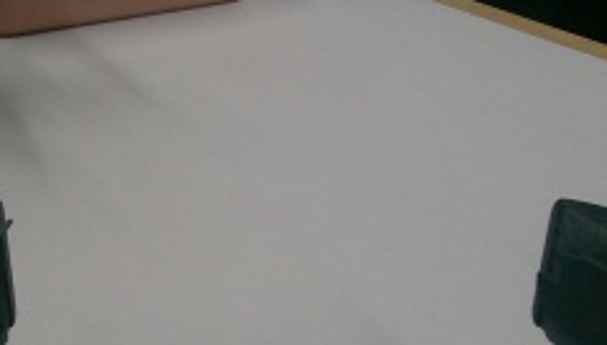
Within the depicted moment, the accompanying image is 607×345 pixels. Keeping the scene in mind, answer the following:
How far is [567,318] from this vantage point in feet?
0.288

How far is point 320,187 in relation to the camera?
0.909 feet

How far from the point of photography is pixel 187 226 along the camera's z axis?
9.53 inches

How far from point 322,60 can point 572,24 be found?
1629 millimetres

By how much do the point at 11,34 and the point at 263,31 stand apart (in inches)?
7.89

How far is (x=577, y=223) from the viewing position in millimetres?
85

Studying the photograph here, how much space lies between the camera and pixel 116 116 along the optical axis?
31.8 cm

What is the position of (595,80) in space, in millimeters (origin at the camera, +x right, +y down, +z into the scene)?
(205, -65, 426)

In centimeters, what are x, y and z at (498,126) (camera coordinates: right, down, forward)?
(11.5, -2.7, 35.1)

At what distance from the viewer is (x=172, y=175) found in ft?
0.898

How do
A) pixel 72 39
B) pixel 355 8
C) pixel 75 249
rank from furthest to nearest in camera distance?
1. pixel 355 8
2. pixel 72 39
3. pixel 75 249

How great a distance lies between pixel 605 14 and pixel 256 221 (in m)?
1.987

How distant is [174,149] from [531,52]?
0.310 meters

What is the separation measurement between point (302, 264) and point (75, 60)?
0.826 ft

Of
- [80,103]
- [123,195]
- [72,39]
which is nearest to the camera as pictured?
[123,195]

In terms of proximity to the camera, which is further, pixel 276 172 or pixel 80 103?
pixel 80 103

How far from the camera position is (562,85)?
1.353ft

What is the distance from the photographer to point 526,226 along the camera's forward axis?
26.8 centimetres

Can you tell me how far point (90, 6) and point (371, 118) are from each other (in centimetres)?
24.9

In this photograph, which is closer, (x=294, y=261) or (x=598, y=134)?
(x=294, y=261)

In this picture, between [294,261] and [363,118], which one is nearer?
[294,261]

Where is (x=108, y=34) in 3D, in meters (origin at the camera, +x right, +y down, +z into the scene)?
(-0.156, -0.110, 0.427)

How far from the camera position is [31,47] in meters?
0.395
